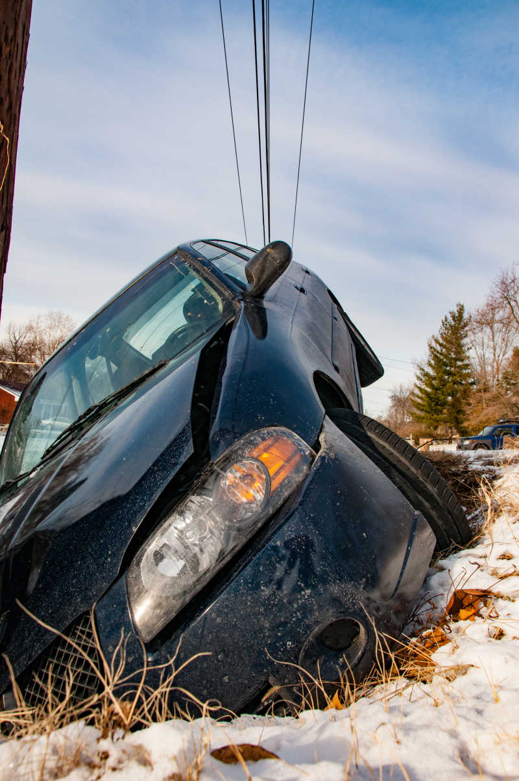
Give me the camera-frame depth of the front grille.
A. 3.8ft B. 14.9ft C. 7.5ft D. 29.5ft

A

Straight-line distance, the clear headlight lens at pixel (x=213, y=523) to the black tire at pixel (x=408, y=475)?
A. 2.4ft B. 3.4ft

A

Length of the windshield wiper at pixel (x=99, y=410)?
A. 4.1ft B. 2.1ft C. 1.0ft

B

